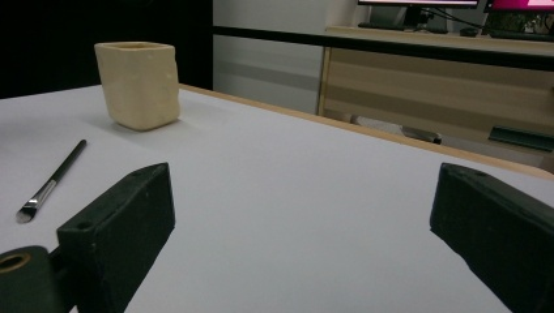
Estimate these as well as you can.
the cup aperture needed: 9.6 cm.
